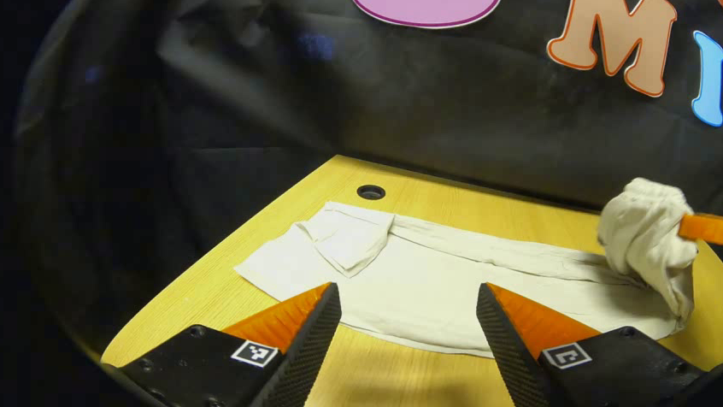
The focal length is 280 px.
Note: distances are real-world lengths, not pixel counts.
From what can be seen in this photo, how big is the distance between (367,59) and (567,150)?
0.44 m

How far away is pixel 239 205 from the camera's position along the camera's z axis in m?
0.70

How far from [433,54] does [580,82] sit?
27.6 cm

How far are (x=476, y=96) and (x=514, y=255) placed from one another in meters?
0.32

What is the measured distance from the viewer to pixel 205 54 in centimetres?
44.5

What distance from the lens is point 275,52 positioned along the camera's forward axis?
1.570 feet

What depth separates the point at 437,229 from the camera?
41.7 cm

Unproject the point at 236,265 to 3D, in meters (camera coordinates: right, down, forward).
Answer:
(-0.171, 0.097, 0.334)

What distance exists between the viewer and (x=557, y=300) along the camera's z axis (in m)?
0.28

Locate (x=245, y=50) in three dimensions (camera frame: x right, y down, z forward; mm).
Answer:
(-272, -358, 468)

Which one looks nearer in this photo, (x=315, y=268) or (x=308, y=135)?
(x=315, y=268)

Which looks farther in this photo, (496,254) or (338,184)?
(338,184)

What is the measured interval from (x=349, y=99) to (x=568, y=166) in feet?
1.59

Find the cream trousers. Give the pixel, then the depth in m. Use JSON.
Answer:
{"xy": [431, 283], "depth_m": 0.328}

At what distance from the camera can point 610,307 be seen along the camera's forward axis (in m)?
0.24

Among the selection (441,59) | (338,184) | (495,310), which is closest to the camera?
(495,310)

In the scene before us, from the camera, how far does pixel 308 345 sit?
10.3 cm

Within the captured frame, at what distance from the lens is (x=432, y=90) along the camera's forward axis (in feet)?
1.47
